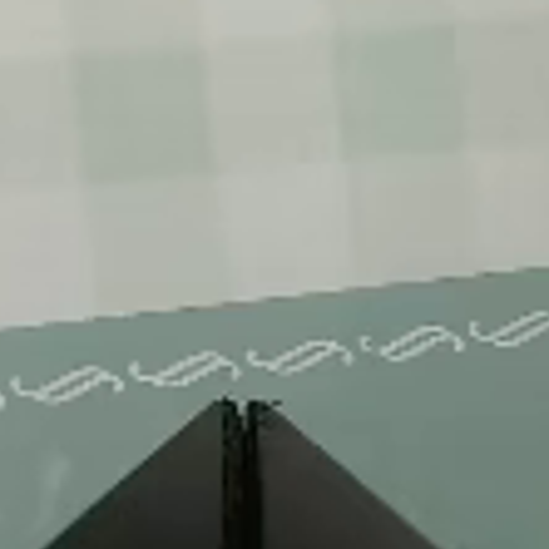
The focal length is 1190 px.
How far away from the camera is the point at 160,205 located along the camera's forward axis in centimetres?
35.0

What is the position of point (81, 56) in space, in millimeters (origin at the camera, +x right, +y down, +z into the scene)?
(-56, -64, 347)

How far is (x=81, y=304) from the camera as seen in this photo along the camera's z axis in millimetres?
347

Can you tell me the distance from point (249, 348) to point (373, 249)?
48 millimetres

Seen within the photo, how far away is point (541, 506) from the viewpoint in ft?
1.204

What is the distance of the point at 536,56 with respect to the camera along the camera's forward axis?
1.202 feet

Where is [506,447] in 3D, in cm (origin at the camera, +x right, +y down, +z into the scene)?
(7.1, 5.3, 36.5)

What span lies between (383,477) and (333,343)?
0.142ft

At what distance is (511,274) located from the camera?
0.366 meters

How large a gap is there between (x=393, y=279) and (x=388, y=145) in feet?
0.133

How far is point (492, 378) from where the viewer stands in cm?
36.5

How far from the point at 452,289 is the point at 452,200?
0.027 meters

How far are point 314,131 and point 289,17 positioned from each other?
0.115 ft

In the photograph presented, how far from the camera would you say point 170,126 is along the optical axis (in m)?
0.351

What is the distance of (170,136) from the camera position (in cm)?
35.1

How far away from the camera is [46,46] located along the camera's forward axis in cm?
34.5

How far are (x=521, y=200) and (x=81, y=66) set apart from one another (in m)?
0.139

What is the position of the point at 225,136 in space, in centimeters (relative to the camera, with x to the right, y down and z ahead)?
(-1.5, -4.1, 35.3)
